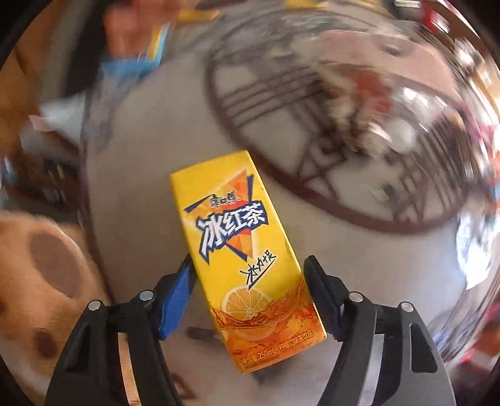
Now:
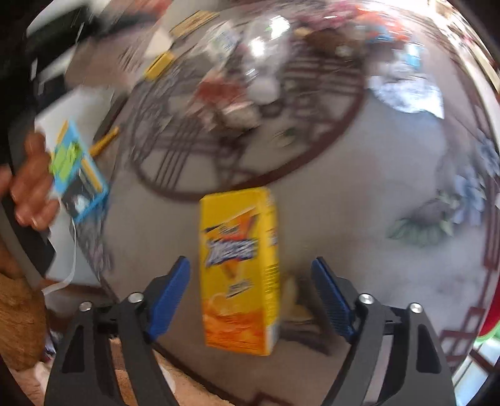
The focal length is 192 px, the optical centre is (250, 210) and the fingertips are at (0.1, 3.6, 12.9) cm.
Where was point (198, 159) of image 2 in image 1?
[290, 122]
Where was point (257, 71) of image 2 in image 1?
[411, 114]
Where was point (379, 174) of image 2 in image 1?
[411, 290]
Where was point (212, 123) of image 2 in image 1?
[344, 118]
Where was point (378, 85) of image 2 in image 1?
[465, 223]
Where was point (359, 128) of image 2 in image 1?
[428, 241]
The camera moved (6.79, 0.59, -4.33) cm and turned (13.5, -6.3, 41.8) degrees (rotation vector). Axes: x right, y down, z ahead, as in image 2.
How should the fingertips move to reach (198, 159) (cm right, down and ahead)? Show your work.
Match in image 1: (290, 122)
Lens distortion: small
With the camera's turn undone = (290, 122) rotated by (-13.5, 6.3, -41.8) degrees = (257, 157)
Disparity in x = 257 - 198 = 59 px
Pixels from centre = 257 - 250 = 7 px
Depth = (focal length * move right - pixels from centre * move ahead) / disparity = (192 * 6.79 - 7 * (-4.33)) / 59 = (1303.68 - (-30.31)) / 59 = 1333.99 / 59 = 22.6 cm
Right of the camera ~ -6.4 cm
Down from the camera ~ -6.3 cm
Offset = (right, down, depth) - fingertips = (-6.4, -6.3, 22.6) - (0.1, 3.6, 12.9) = (-6.5, -9.9, 9.7) cm
If I closed now, would that point be between the fingertips? no
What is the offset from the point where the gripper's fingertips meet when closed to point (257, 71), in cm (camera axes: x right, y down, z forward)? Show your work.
Match in image 1: (411, 114)
Lens distortion: too large to triangulate
Depth by eye ~ 18.1 cm
Right of the camera ~ 0.8 cm
Down from the camera ~ -16.1 cm
Offset = (right, down, depth) - fingertips = (0.8, -16.1, 18.1) - (0.1, 3.6, 12.9) = (0.7, -19.7, 5.2) cm
If I closed now, would that point be between the fingertips? no
